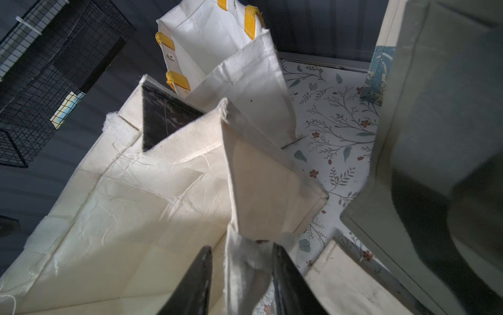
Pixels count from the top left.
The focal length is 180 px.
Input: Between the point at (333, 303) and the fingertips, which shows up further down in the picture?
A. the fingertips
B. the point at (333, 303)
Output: B
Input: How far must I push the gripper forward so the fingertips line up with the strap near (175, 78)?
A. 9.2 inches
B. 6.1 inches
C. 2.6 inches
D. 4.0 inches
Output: A
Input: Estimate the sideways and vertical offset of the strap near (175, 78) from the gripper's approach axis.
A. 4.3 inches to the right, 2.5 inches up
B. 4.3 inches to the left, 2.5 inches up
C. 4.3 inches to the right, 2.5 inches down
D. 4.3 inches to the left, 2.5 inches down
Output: B
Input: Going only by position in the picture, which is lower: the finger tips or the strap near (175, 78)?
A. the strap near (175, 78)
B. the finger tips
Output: B
